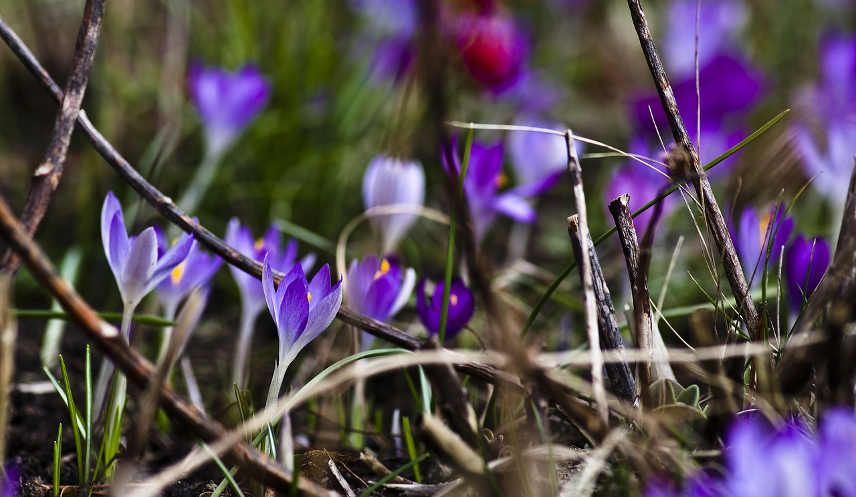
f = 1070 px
Input: gripper aperture needed for the unopened crocus bud at (393, 192), in cm? Digits only.
Output: 3.5
Input: What is the depth value of the unopened crocus bud at (393, 192), in cm? Digits only.
Output: 60.3
Input: Estimate the physical length of the wooden stick at (586, 278) from the picture. In cm, please. Digits only.
Output: 10.9
